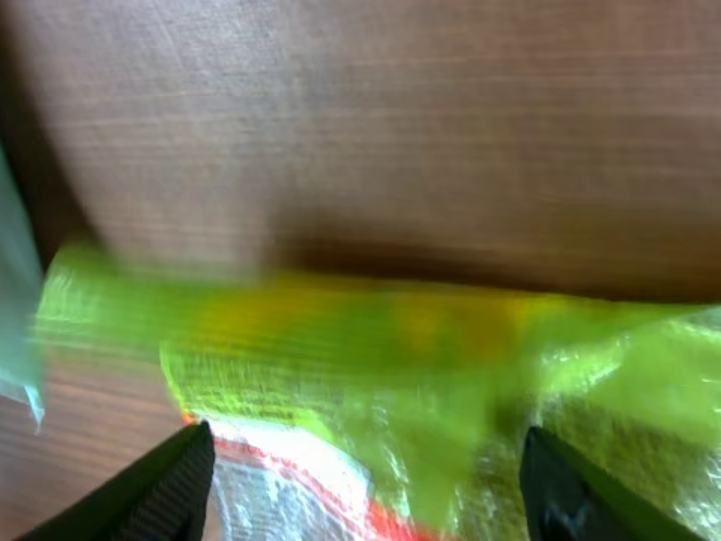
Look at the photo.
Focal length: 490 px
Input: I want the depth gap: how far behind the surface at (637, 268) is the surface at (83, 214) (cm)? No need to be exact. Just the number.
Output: 4
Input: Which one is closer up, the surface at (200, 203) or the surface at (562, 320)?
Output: surface at (562, 320)
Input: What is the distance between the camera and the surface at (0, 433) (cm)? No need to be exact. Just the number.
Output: 20
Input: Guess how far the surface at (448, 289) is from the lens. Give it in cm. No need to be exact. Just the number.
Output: 10
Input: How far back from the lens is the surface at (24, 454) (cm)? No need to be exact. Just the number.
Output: 21
